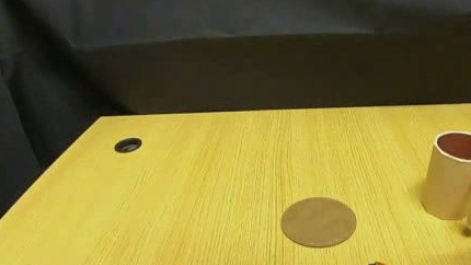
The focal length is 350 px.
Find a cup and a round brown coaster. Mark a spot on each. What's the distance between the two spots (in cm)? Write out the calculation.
Cup: pixel (459, 185), depth: about 34.1 cm
Round brown coaster: pixel (318, 218), depth: about 38.3 cm
Offset across the image: about 15.9 cm
Depth offset = 38.3 - 34.1 = 4.2 cm
Total distance = sqrt(offset across the image^2 + depth offset^2) = sqrt(15.9^2 + 4.2^2) = 16.4 cm
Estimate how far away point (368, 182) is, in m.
0.446
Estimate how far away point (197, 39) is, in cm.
61.6
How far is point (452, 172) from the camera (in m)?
0.340
